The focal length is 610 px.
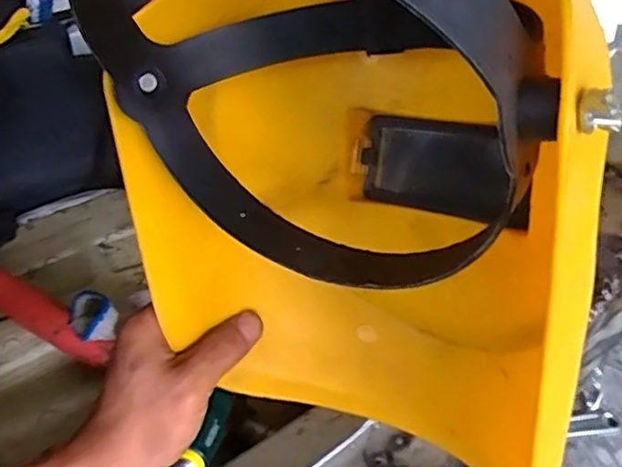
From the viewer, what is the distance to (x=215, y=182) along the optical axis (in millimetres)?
355

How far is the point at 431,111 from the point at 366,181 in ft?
0.195

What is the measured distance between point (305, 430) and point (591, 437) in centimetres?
78.1

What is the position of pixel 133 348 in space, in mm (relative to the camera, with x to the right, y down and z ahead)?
(-101, 64, 357)

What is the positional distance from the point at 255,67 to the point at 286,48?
21mm

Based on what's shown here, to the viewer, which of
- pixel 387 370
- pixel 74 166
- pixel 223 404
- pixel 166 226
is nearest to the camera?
pixel 166 226

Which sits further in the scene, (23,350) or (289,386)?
(23,350)

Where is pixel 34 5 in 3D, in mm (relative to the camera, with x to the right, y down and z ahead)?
(-407, -335, 866)

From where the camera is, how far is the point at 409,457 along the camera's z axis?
20.33 inches

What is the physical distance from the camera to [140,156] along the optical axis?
1.070ft

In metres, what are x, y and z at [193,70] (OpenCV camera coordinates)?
(-0.063, -0.087, 0.318)

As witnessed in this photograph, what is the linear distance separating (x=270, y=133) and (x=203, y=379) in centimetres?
14.5

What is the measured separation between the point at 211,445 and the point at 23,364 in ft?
1.013

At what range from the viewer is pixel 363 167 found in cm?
38.3

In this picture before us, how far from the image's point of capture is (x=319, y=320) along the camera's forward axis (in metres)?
0.405

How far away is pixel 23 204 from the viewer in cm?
86.4

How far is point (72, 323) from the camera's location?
662 millimetres

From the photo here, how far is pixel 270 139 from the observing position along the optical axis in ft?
1.178

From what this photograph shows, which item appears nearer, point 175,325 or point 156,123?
point 156,123

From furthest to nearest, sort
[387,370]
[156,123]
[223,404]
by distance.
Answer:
1. [223,404]
2. [387,370]
3. [156,123]

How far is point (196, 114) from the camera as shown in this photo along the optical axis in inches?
12.91

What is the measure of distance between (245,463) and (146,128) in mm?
303

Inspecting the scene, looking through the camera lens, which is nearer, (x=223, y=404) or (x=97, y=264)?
(x=223, y=404)
